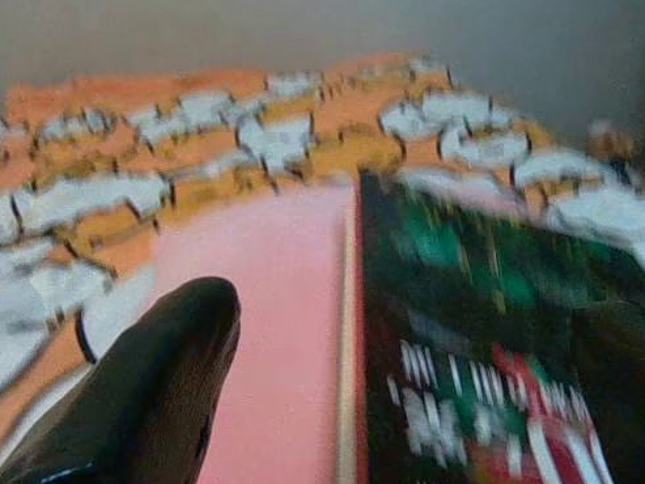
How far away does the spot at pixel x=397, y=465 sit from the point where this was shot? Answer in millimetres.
~117 millimetres.
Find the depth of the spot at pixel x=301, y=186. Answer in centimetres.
~59.1 centimetres.
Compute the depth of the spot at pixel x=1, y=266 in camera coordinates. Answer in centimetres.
~52.5 centimetres.
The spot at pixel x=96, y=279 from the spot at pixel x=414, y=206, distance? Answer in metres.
~0.348 metres.
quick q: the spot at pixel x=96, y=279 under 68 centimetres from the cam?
Yes.
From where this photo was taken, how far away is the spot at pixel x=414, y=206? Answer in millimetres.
~218 millimetres.
